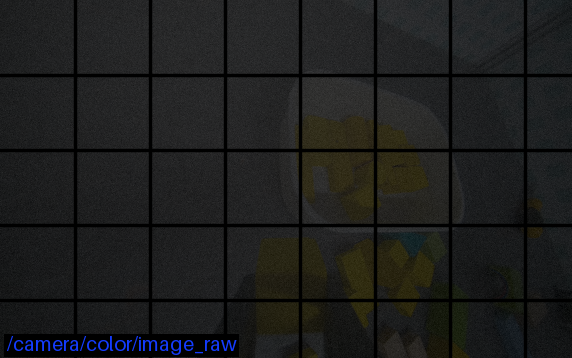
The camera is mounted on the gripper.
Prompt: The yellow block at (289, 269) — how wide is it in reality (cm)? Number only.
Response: 2.9

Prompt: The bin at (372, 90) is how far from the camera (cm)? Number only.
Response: 24.5

